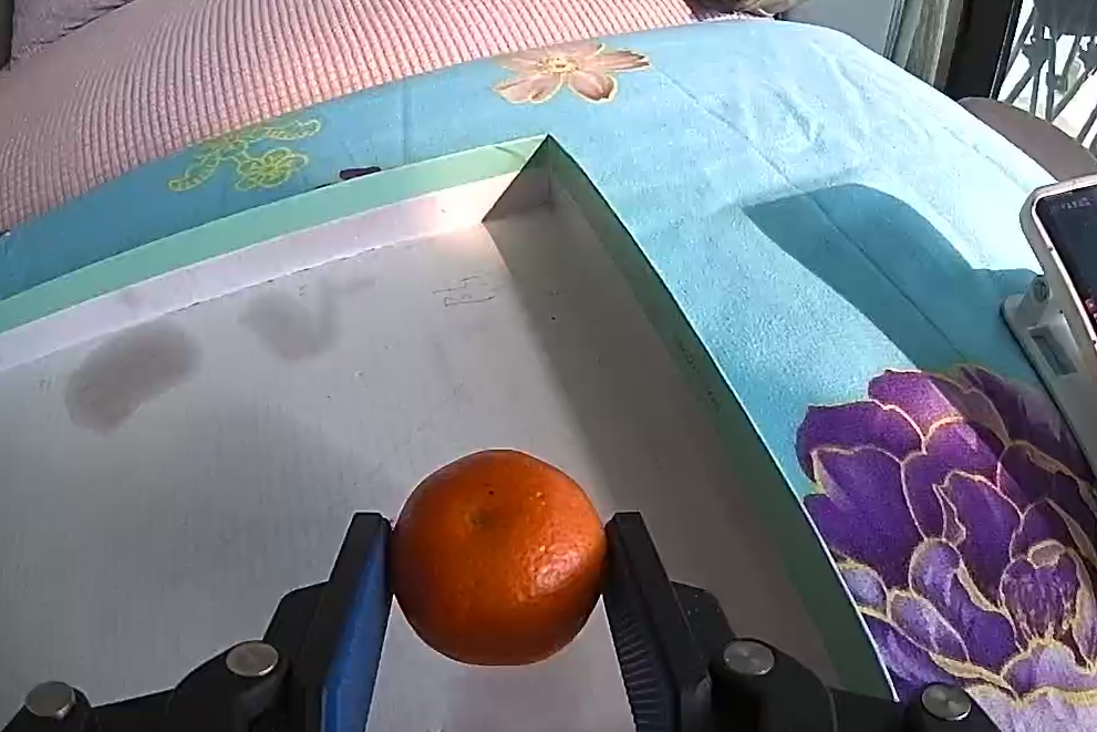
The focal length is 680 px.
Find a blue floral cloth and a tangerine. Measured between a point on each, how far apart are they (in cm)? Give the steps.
Blue floral cloth: at (823, 213), depth ~ 23.8 cm
Tangerine: at (496, 553), depth ~ 10.3 cm
Difference in the image plane ~ 15.5 cm
Depth difference = 23.8 - 10.3 = 13.5 cm
Straight-line distance = sqrt(difference in the image plane**2 + depth difference**2) = sqrt(15.5**2 + 13.5**2) = 20.6 cm
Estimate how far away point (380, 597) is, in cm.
10.4
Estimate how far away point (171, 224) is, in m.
0.288
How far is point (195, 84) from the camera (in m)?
0.395
